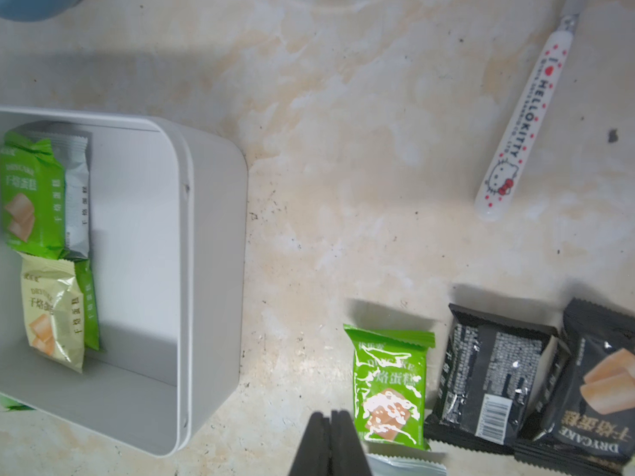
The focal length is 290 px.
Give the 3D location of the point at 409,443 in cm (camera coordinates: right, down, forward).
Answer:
(5.7, 11.7, 17.0)

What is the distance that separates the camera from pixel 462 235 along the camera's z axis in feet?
0.52

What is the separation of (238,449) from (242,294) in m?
0.12

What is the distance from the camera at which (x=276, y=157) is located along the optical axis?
7.29 inches

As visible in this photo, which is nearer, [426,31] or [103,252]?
[426,31]

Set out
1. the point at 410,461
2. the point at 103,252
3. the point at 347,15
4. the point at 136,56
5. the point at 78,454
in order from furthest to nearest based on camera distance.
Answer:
the point at 78,454 → the point at 103,252 → the point at 136,56 → the point at 410,461 → the point at 347,15

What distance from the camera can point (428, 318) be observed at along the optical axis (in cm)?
17.1

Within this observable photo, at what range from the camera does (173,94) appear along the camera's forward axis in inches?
7.90

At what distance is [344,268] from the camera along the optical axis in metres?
0.18

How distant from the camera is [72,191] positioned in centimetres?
22.0

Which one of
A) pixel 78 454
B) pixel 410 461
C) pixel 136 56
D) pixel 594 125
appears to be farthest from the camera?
pixel 78 454

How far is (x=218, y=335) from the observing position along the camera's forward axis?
18.5cm

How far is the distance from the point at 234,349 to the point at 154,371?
0.287 ft

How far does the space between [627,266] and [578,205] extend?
0.122 feet

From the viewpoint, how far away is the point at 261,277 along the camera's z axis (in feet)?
0.66

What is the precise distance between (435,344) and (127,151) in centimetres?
24.6

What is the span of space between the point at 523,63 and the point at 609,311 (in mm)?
123

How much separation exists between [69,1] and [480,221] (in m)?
0.28

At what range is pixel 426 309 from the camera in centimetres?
17.0

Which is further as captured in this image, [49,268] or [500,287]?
[49,268]

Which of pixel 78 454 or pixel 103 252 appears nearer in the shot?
pixel 103 252

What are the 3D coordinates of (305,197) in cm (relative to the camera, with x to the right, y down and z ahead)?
(-0.7, -2.4, 18.3)

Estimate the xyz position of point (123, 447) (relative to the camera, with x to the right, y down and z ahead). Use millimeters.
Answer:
(-184, 186, 277)
